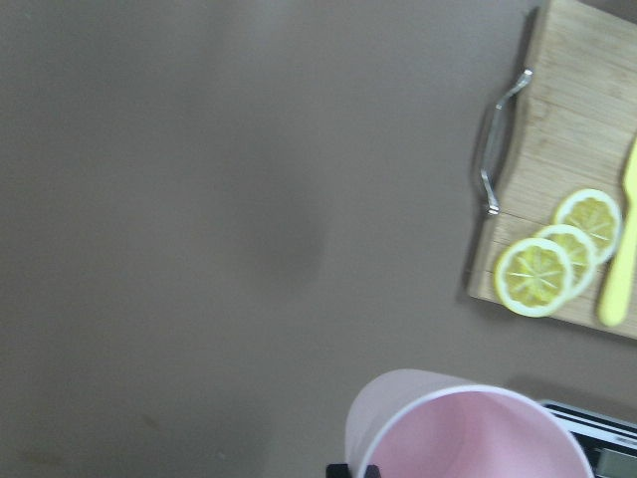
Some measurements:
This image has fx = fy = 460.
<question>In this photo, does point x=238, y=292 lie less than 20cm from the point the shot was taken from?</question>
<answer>No.</answer>
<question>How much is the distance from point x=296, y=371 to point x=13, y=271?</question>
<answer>That's roughly 198mm.</answer>
